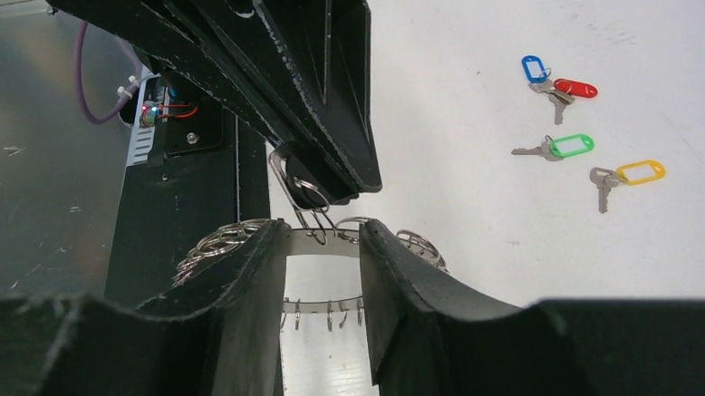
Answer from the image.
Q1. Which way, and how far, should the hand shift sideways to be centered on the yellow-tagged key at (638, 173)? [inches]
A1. 12.7 inches right

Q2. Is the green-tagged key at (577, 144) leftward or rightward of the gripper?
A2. right

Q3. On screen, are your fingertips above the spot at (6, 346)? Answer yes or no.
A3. yes

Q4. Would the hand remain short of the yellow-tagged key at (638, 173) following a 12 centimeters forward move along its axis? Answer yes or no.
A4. yes

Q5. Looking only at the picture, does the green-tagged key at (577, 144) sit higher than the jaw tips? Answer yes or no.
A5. yes

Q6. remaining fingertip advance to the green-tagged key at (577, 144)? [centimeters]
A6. 21.9 centimeters

